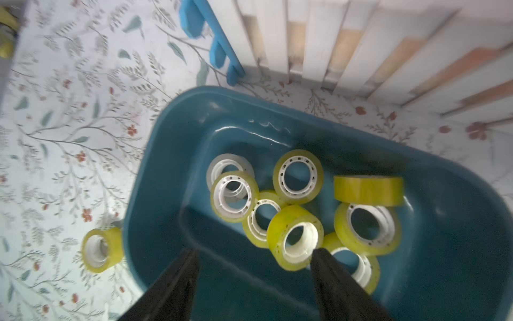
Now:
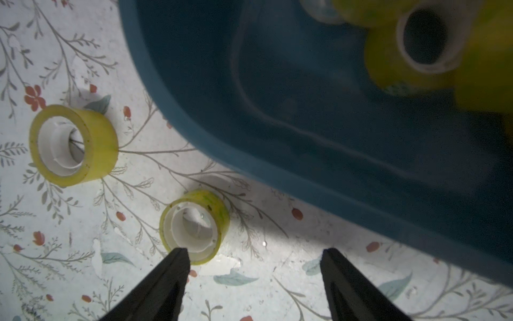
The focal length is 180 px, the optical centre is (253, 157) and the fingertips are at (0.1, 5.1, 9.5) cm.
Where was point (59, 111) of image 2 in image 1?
[98, 232]
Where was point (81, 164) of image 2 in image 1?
[106, 259]
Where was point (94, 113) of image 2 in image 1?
[115, 229]
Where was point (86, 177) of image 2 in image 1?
[107, 266]
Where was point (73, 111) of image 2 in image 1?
[104, 233]
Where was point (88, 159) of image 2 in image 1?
[109, 255]
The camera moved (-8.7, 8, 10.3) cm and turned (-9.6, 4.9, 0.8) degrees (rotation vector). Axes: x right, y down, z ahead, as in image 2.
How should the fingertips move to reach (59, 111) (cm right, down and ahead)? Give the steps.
Same point in image 1: (98, 232)
Lens distortion: small, but non-square pixels can throw off triangulation
Estimated depth ≈ 11.3 cm
Right of the camera ≈ -12.3 cm
Down from the camera ≈ -2.7 cm
From the fingertips = (right, down, depth) − fingertips = (-12.3, -2.7, 11.3) − (0.1, 5.1, 9.5) = (-12.4, -7.8, 1.8) cm
Is that point where the fingertips would close? no
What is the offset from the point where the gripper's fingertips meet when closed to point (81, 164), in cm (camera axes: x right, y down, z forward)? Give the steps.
Same point in image 1: (106, 259)
Lens distortion: small, but non-square pixels can throw off triangulation
Estimated depth ≈ 11.6 cm
Right of the camera = (x − centre x) × depth ÷ focal length = (81 − 253) × 11.6 ÷ 180 = -11.1 cm
Down from the camera = (y − centre y) × depth ÷ focal length = (164 − 157) × 11.6 ÷ 180 = 0.5 cm
From the fingertips = (right, down, depth) − fingertips = (-11.1, 0.5, 11.6) − (0.1, 5.1, 9.5) = (-11.2, -4.6, 2.1) cm
Is that point where the fingertips would close? no
